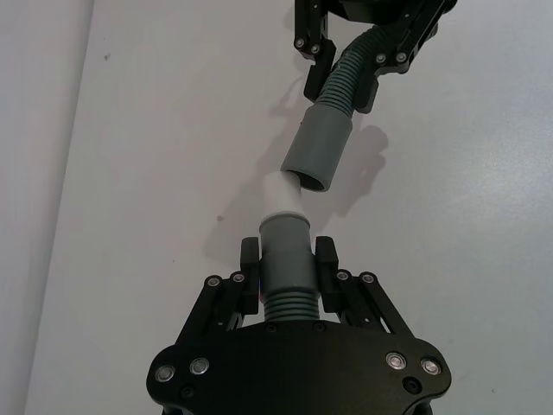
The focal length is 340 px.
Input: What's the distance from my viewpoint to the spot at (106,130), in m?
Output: 0.289 meters
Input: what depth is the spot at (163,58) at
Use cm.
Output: 32.5 centimeters
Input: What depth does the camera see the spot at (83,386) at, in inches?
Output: 7.4 inches
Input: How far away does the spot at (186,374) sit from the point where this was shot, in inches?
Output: 3.5 inches
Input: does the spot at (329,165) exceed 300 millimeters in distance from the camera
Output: no
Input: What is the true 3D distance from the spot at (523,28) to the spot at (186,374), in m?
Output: 0.314 meters
